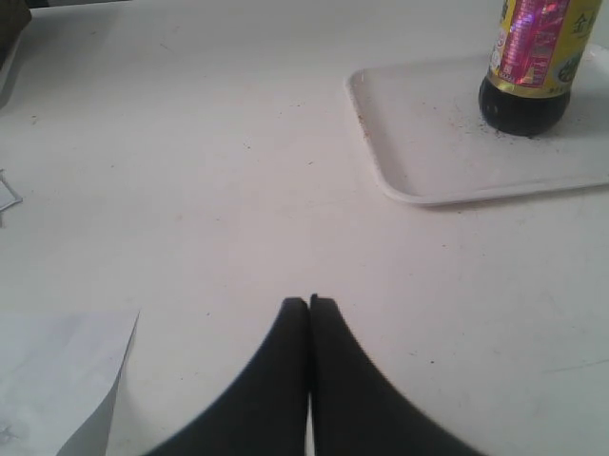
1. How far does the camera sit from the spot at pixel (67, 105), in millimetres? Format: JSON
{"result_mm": 451}
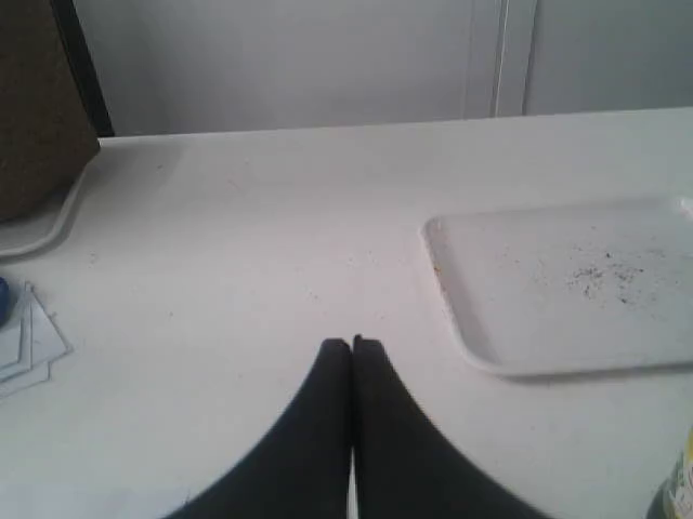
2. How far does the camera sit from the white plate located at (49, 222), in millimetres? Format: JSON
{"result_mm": 529}
